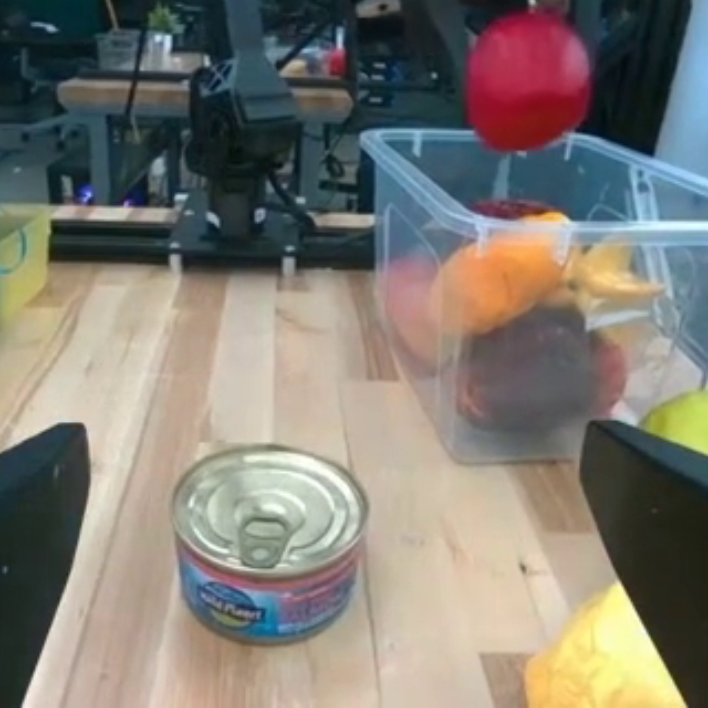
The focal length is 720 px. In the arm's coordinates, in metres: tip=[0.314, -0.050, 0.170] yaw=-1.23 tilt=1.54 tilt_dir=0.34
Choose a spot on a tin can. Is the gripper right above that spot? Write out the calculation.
Tin can: pixel (266, 505)
Going straight down, the gripper lands: below the image
Gap right in the image ≈ -0.015 m
Gap up in the image ≈ 0.169 m
Image right, in the arm's axes = (cos(yaw), sin(yaw)) = (cos(-1.23), sin(-1.23)) = (0.334, -0.942)
Image up, in the arm's axes = (-sin(yaw), cos(yaw)) = (0.942, 0.334)
Move = gap right * image right + gap up * image up = -0.015 * (0.334, -0.942) + 0.169 * (0.942, 0.334) = (0.154, 0.071) m
Target = tip + move = (0.314, -0.050) + (0.154, 0.071) = (0.468, 0.021) m
Distance to move = sqrt(0.154^2 + 0.071^2) = 0.170 m
Lined up (within 0.02 m)? 0.170 >= 0.02, so no
